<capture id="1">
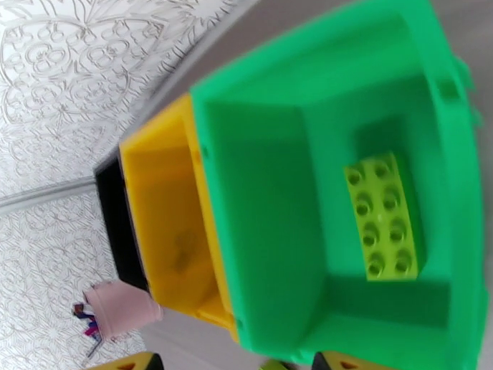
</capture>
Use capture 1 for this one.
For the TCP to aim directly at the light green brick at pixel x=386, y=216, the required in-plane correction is 7.0 centimetres right and 2.2 centimetres up.
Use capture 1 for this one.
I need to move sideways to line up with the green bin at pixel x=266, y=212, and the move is 1.1 centimetres right.
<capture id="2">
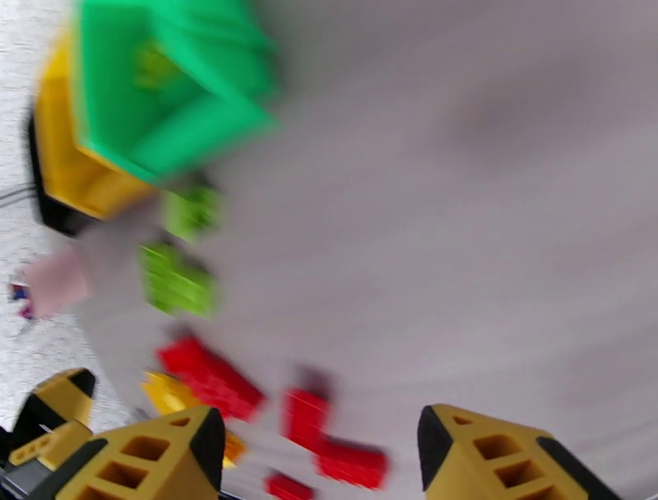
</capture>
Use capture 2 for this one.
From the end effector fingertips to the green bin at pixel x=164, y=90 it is 25.9 centimetres.
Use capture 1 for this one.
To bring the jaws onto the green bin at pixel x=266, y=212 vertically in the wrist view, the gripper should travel 1.4 centimetres up.
